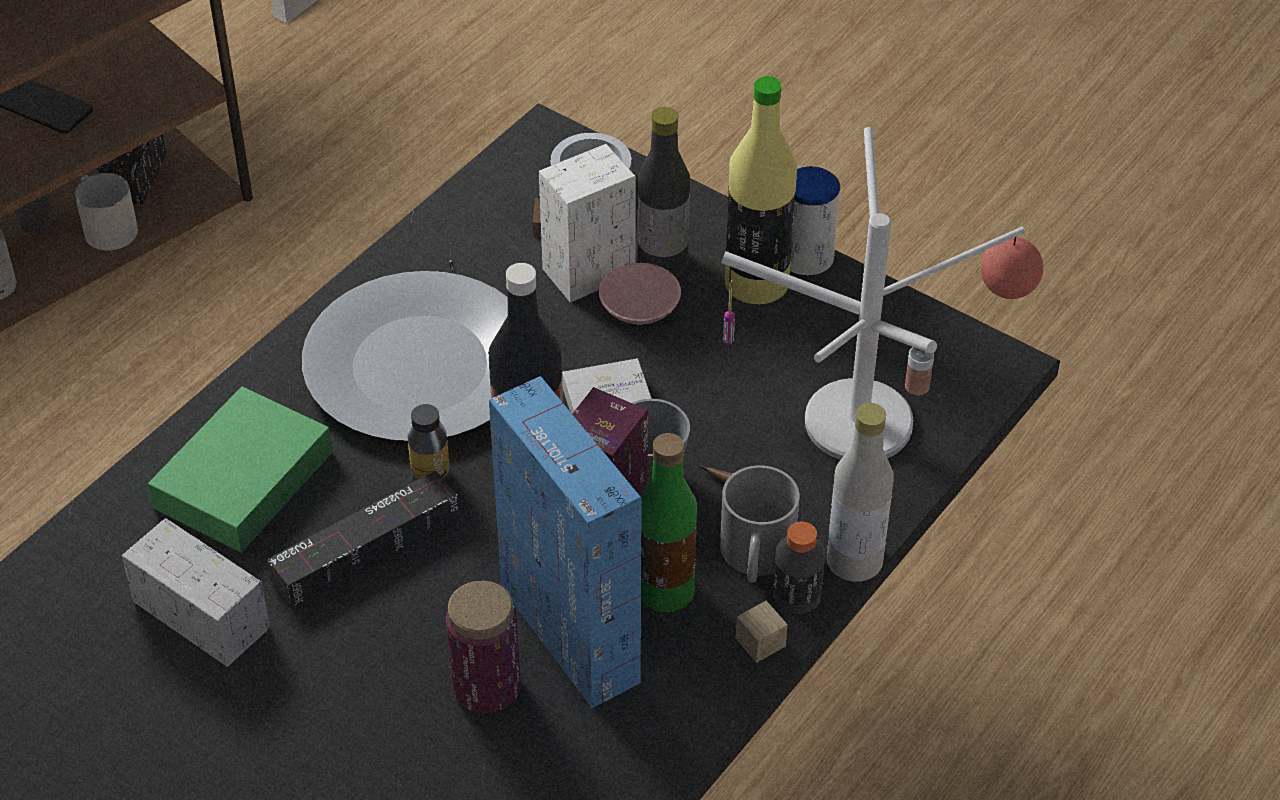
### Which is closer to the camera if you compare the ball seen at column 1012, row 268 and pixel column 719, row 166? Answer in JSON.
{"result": "ball seen at column 1012, row 268"}

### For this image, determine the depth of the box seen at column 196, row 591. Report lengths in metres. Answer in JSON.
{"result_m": 2.37}

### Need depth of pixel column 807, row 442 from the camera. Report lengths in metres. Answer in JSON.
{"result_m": 2.61}

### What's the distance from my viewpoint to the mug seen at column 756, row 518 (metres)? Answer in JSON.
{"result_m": 2.53}

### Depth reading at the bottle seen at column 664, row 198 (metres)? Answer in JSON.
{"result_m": 2.68}

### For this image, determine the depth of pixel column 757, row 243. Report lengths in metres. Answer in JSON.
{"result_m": 2.68}

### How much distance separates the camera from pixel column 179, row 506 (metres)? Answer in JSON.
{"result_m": 2.51}

